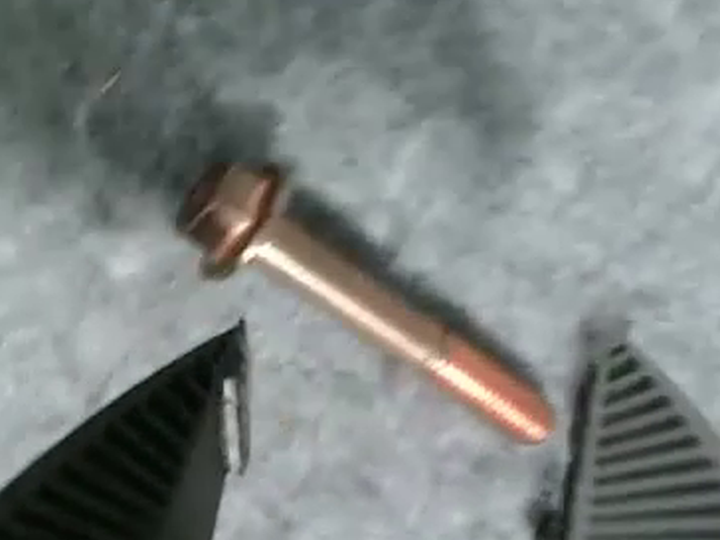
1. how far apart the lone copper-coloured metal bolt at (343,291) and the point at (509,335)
34 mm
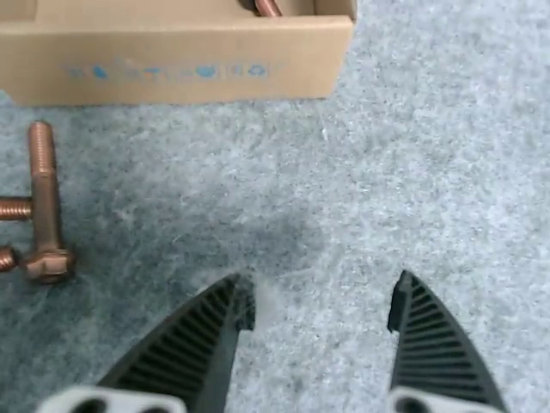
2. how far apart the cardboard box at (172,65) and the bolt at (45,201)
80 mm
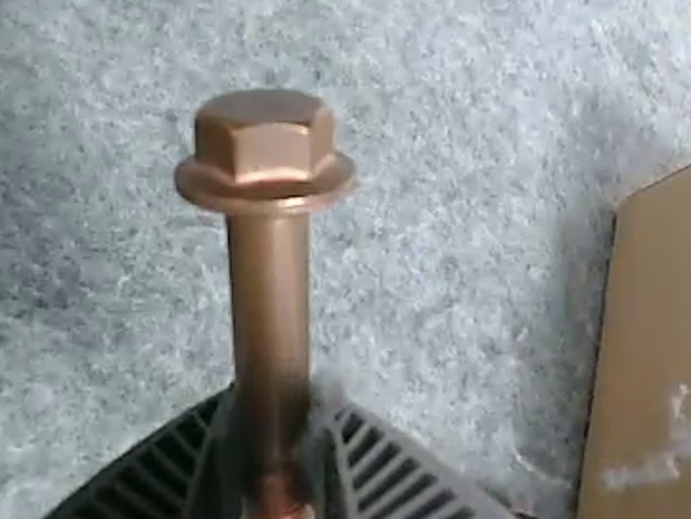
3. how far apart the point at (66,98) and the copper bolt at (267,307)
117 mm
